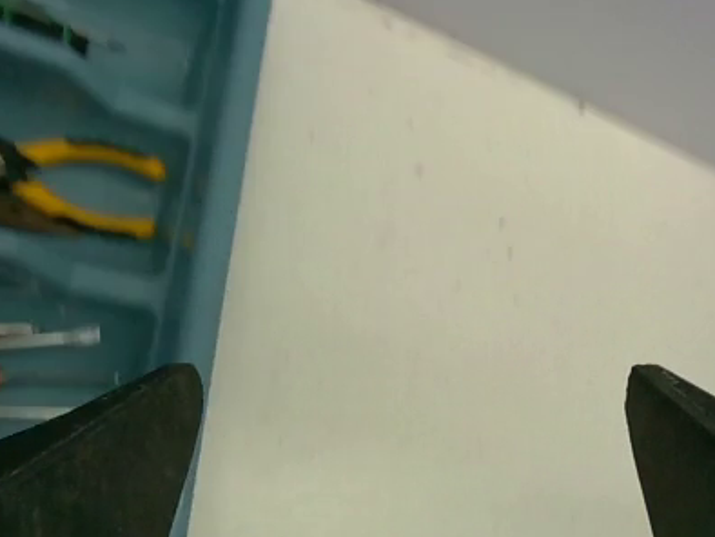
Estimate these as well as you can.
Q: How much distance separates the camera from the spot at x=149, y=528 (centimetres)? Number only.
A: 12.8
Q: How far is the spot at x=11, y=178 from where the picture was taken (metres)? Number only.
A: 0.444
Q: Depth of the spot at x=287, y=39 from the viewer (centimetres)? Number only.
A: 60.1
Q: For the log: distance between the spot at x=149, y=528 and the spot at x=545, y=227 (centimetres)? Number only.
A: 57.1
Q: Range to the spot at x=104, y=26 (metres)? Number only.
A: 0.504
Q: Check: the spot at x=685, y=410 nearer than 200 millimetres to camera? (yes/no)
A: Yes.
